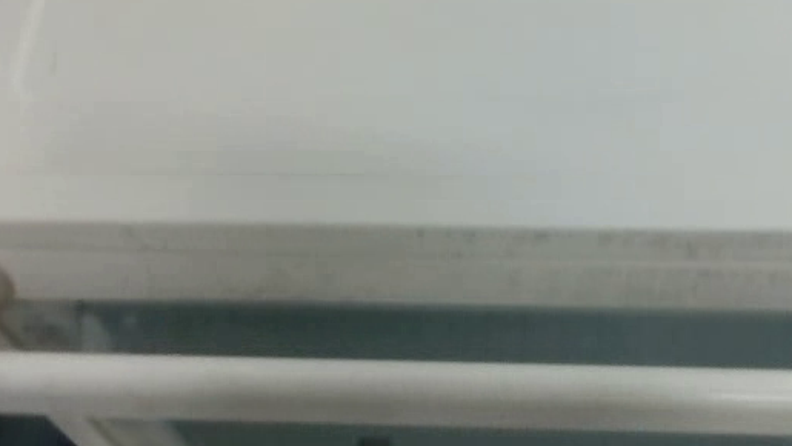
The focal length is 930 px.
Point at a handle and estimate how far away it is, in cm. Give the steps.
Position in the image: (439, 392)
Edge pixels: (445, 426), (446, 363)
Span in the image = sqrt((446 - 445)^2 + (426 - 363)^2) = 63 px
Physical span: about 2.2 cm
Depth = focal length * physical span / span in the image = 930 * 2.2 / 63 = 32.5 cm
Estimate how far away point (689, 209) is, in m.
0.312
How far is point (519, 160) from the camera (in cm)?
32.3
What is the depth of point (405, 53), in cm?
34.6
